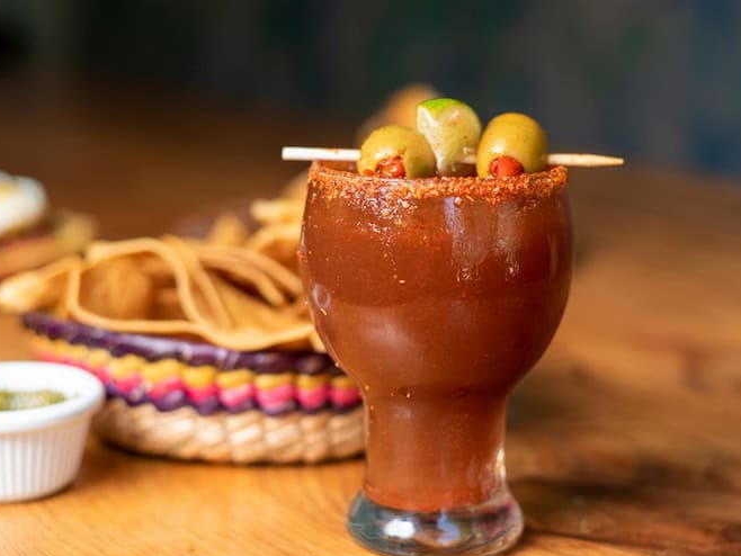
<question>the colorful striped basket at (208, 397) or the green olive at (396, 153) nearer to camera</question>
<answer>green olive</answer>
<question>the glass foot or the spot at pixel (189, 267) nearer to camera</question>
<answer>glass foot</answer>
<question>In this picture, how far from the camera is the chili salt rim? I need it in mm. Roughly is fine. Leave out the unit.</question>
<answer>706</answer>
<question>From the camera, how far is the spot at pixel (524, 324)? I need it in mm. Roughly is fine. Leave out the unit.</question>
<answer>732</answer>
<question>How far does the camera sit from the red michelada drink? I need it in mm. Roughly is fine. Leave out the unit.</question>
<answer>718</answer>
